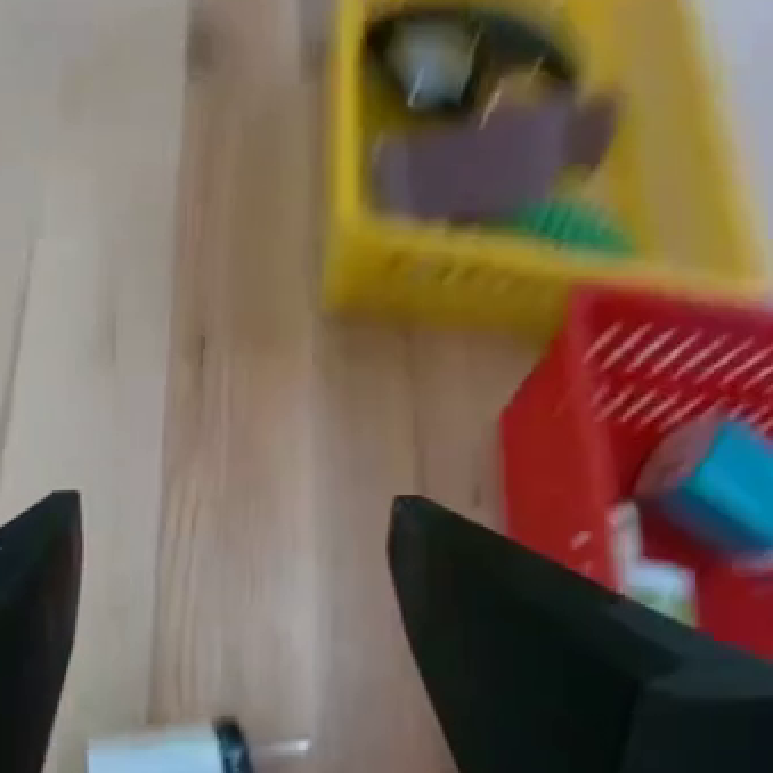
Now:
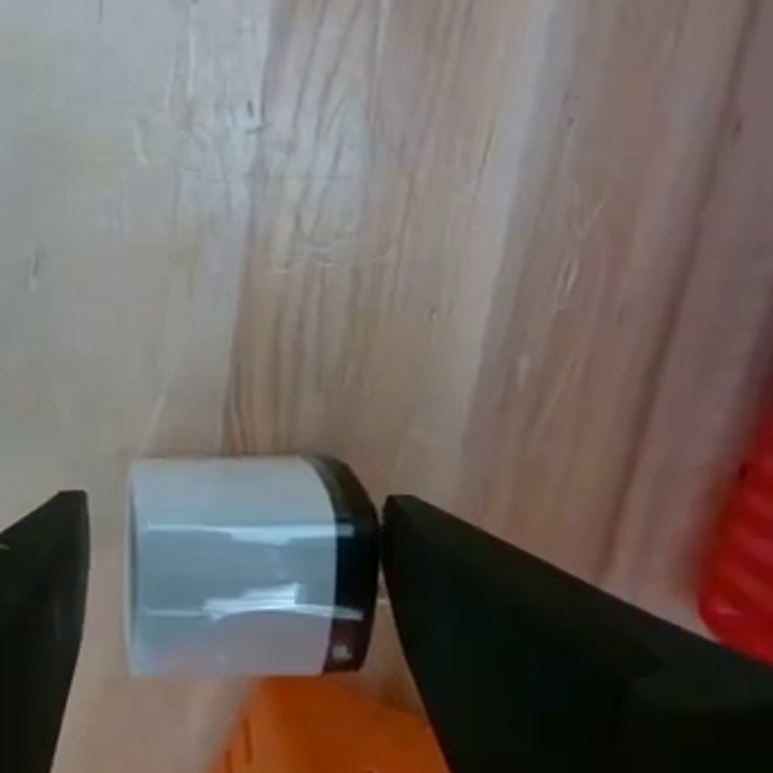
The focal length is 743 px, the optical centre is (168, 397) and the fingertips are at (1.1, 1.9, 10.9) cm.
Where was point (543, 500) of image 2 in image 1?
[391, 768]
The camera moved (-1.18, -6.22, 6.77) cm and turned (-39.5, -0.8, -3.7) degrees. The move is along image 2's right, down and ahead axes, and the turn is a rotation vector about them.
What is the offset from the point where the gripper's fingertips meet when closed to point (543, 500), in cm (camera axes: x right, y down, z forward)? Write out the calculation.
Same point in image 1: (391, 768)
Lens distortion: small
Without the rotation = (391, 768) rotated by (39.5, 0.8, 3.7) degrees = (376, 239)
Shift in y = 239 - 500 = -261 px
Pixels from centre = 239 - 397 = -158 px
Depth = (focal length * move down - pixels from centre * move ahead) / shift = (743 * (-6.22) - (-158) * 6.77) / (-261) = (-4621.46 - (-1069.66)) / (-261) = -3551.8 / (-261) = 13.6 cm
Right of the camera = (x - centre x) * depth / focal length = (543 - 168) * 13.6 / 743 = 6.9 cm
Down from the camera = (y - centre y) * depth / focal length = (500 - 397) * 13.6 / 743 = 1.9 cm
Offset = (right, down, depth) - fingertips = (6.9, 1.9, 13.6) - (1.1, 1.9, 10.9) = (5.8, 0.0, 2.7) cm
Between the fingers? no
